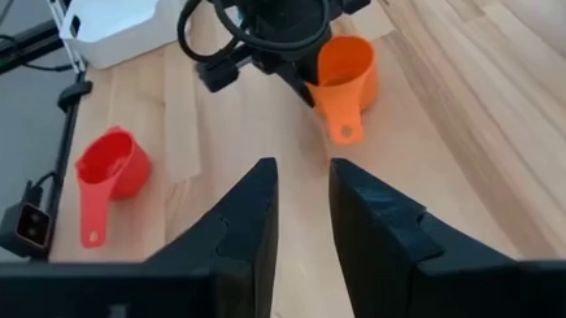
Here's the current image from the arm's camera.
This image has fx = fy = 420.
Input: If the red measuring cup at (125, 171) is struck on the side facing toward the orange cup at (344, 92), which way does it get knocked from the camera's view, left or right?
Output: left
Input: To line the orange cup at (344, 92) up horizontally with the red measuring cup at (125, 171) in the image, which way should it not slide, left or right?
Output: right
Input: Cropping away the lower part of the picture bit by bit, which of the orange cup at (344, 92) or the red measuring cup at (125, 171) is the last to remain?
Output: the orange cup
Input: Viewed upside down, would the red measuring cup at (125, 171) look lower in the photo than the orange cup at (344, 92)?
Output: no
